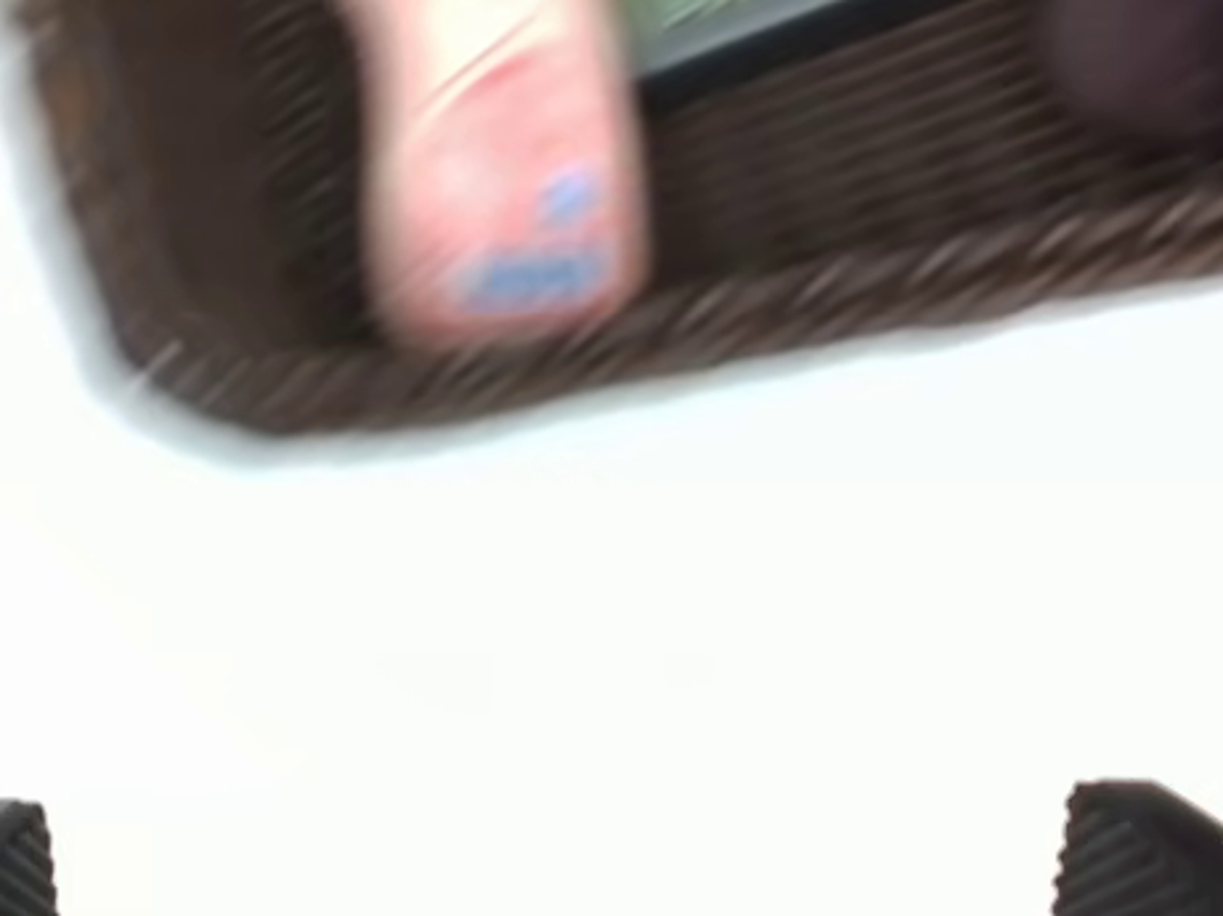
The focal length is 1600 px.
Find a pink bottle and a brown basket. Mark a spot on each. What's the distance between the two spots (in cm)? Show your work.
Pink bottle: at (489, 134), depth ≈ 31.7 cm
Brown basket: at (707, 333), depth ≈ 26.9 cm
Gap in the image plane ≈ 5.6 cm
Depth gap = 31.7 − 26.9 = 4.8 cm
Total distance = √(gap in the image plane² + depth gap²) = √(5.6² + 4.8²) = 7.4 cm
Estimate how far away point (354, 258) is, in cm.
37.2
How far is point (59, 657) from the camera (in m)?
0.363
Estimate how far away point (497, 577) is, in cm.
36.5
